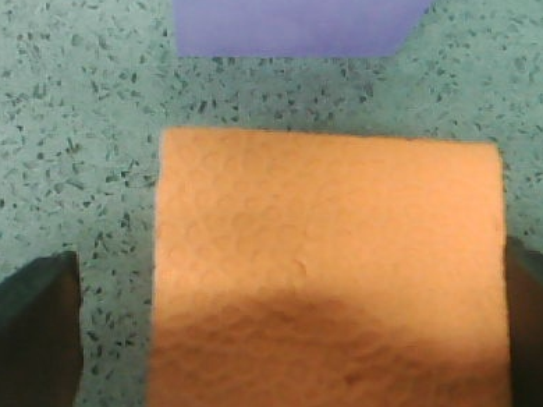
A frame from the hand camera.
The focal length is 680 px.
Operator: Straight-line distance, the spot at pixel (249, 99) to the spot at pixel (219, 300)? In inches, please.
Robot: I'd say 3 inches.
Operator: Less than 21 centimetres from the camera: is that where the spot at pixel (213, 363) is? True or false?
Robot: True.
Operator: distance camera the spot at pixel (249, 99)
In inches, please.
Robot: Depth: 7 inches.
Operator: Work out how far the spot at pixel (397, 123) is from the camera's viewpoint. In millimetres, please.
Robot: 187 millimetres from the camera.
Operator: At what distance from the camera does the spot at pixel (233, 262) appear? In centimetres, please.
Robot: Looks like 12 centimetres.
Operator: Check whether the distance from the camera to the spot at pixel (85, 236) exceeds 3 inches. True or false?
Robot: True.
